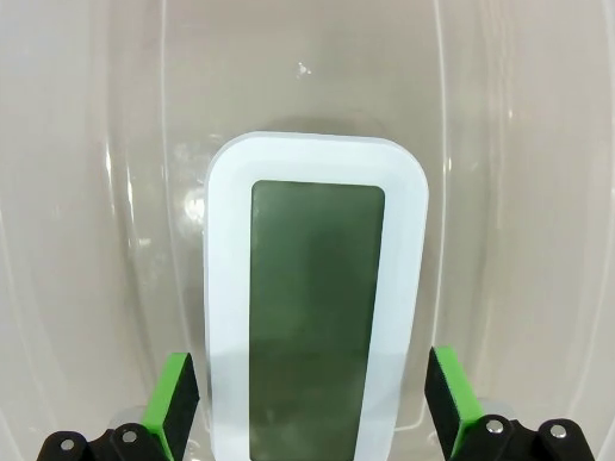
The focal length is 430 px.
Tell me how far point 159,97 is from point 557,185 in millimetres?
176

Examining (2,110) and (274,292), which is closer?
(274,292)

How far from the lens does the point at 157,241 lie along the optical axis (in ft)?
0.62

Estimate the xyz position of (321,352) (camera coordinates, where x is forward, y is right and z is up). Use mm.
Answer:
(141, 5, -40)

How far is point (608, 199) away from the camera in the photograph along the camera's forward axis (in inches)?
6.06

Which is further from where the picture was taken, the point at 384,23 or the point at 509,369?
the point at 509,369

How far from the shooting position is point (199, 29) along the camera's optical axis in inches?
6.56

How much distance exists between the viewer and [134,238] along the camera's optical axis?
187mm

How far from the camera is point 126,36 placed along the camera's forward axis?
165 mm

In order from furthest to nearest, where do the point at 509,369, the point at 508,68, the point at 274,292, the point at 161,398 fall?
the point at 509,369 → the point at 508,68 → the point at 274,292 → the point at 161,398

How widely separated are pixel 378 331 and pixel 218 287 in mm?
54

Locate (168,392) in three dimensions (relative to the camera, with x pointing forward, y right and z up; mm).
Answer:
(114, -40, -46)

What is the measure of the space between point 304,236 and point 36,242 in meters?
0.14

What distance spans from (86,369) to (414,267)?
0.17 metres

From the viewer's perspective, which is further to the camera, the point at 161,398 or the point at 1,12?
the point at 1,12

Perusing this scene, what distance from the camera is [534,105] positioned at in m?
0.16

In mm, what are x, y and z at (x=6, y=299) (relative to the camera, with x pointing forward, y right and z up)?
(188, -157, -35)

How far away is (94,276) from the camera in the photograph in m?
0.19

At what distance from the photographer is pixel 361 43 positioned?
0.544ft

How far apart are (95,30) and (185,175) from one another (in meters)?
0.08

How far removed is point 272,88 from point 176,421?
129 millimetres

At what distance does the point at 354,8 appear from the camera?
0.16 m

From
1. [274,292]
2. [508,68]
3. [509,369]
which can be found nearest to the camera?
[274,292]
